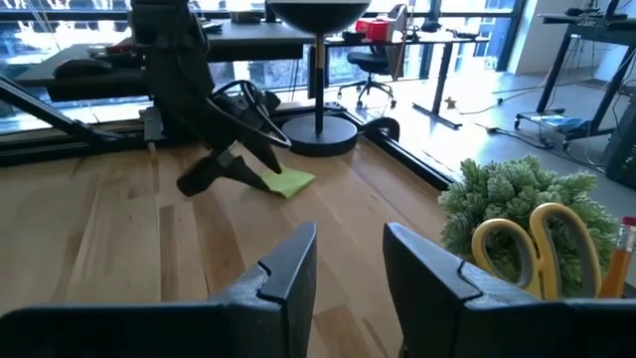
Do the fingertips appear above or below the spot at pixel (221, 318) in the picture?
above
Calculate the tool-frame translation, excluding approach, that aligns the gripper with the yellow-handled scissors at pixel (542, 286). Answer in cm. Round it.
right by 13; down by 8
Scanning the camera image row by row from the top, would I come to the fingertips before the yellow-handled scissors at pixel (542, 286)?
yes
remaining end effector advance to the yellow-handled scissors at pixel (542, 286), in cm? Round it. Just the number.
7
